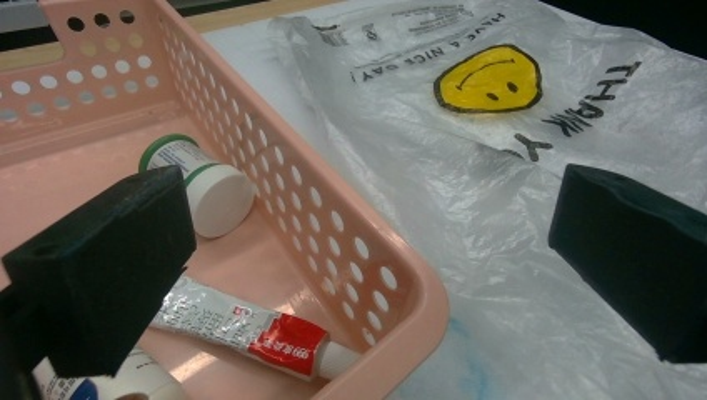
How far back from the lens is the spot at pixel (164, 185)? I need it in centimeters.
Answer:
7.2 centimetres
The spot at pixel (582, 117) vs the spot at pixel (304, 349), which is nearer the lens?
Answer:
The spot at pixel (304, 349)
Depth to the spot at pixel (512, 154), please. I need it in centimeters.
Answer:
27.9 centimetres
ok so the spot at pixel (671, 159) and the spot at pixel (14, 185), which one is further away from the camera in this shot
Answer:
The spot at pixel (671, 159)
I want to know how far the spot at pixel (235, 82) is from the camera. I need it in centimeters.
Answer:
17.5 centimetres
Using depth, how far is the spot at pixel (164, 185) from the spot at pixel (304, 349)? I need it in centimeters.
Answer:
10.6 centimetres
